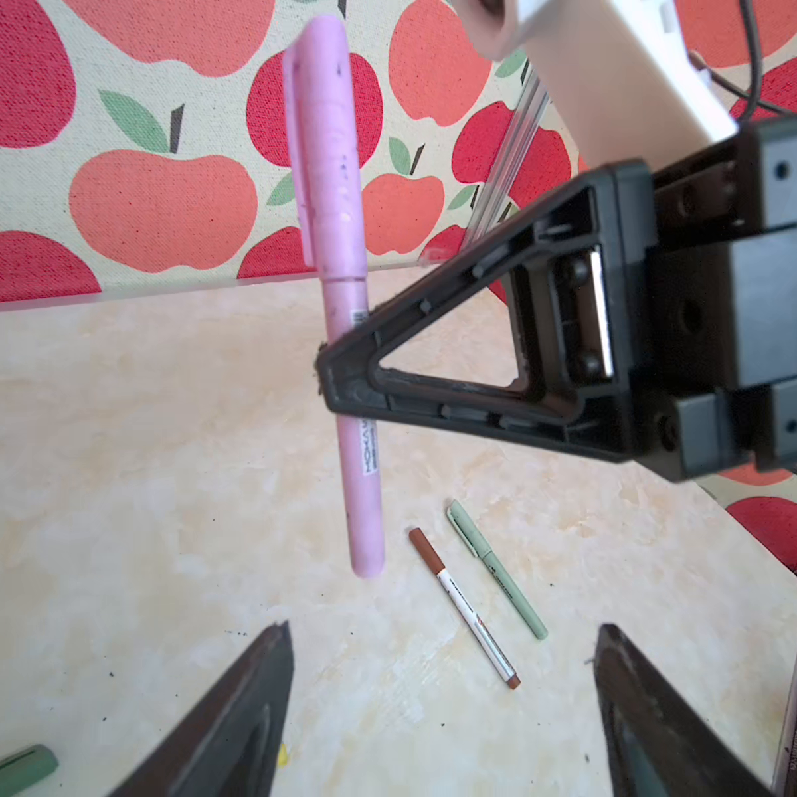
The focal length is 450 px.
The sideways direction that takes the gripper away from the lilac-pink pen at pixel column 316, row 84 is right.
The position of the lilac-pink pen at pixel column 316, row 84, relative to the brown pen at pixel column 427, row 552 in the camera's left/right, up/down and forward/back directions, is 2 cm left, 20 cm up and 29 cm back.
